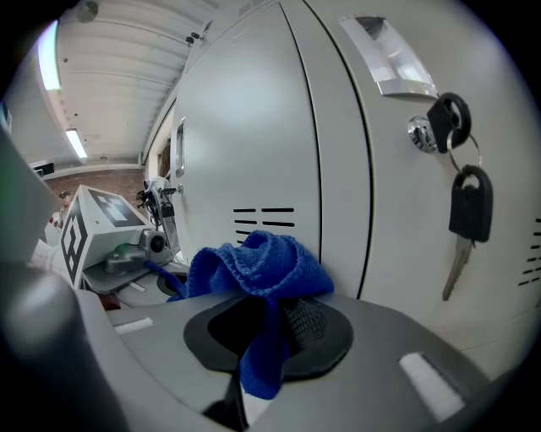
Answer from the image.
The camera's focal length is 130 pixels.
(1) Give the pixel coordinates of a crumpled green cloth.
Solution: crumpled green cloth not visible
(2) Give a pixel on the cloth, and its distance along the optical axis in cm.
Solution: x=258, y=270, 7.8 cm
